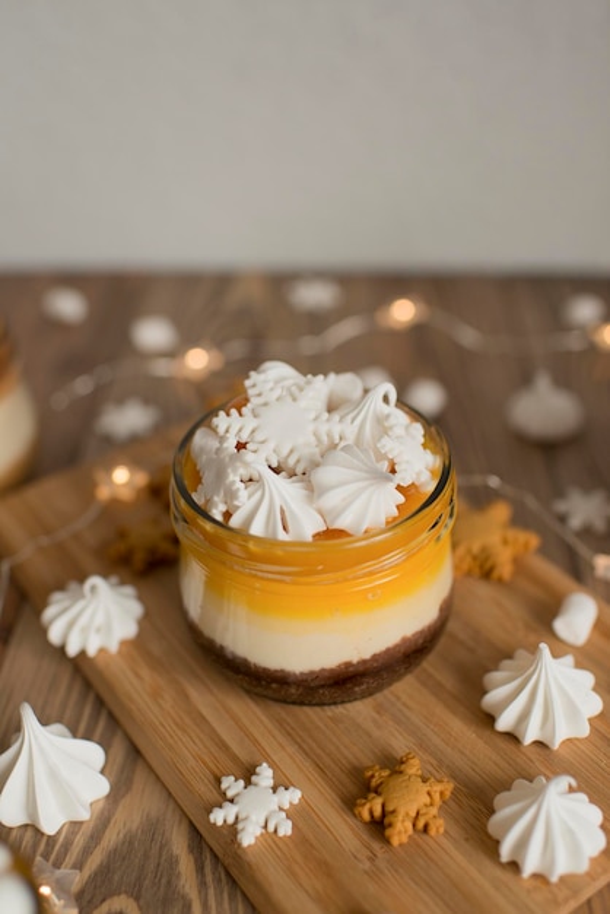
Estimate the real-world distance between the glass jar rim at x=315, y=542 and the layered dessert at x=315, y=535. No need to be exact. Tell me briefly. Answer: Just about 5 millimetres.
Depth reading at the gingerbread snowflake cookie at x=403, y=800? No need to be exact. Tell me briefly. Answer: Close to 449 millimetres.
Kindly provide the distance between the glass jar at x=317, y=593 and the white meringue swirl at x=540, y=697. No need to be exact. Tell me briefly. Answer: Approximately 77 millimetres.
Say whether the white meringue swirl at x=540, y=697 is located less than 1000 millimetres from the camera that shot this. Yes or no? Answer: Yes.
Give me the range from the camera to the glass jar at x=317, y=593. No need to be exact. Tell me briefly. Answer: Maybe 455 millimetres.
